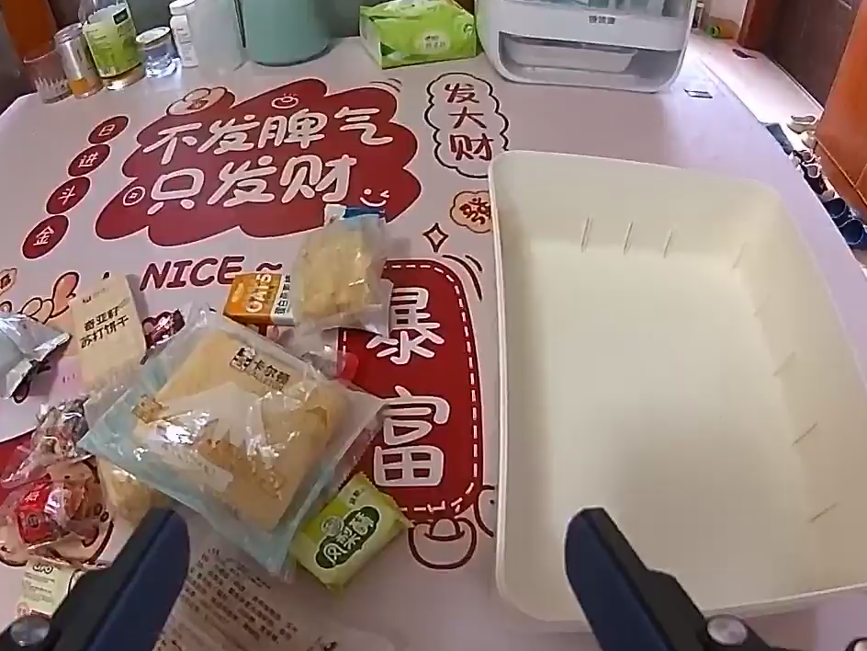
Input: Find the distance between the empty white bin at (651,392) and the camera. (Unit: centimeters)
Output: Approx. 34.2 cm
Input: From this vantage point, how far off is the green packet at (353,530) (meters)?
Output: Approx. 0.293 m
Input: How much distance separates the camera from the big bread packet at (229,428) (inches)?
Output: Approx. 11.9 in
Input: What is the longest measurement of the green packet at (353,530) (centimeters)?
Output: Approx. 6.2 cm
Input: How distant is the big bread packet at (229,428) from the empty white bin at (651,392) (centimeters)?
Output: Approx. 26.8 cm
